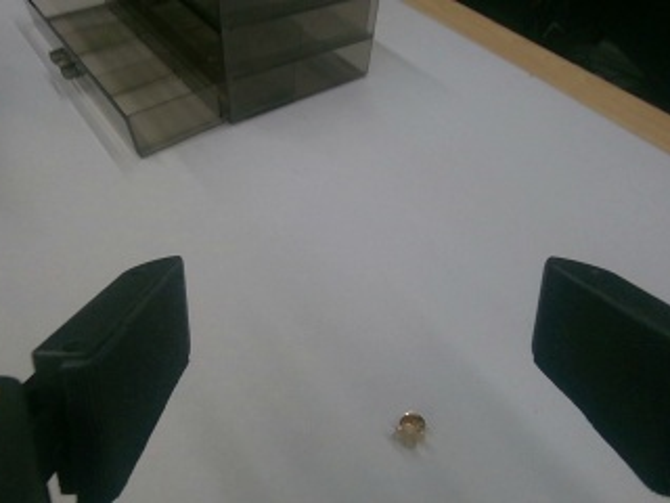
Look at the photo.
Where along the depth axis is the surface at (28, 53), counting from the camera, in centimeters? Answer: 36.7
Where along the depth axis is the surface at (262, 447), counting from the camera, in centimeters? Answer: 18.7
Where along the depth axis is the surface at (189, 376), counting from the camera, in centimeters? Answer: 20.4
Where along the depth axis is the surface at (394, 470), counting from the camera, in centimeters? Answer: 18.6
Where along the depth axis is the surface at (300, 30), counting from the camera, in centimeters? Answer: 31.3
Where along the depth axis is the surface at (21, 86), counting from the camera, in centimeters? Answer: 33.7
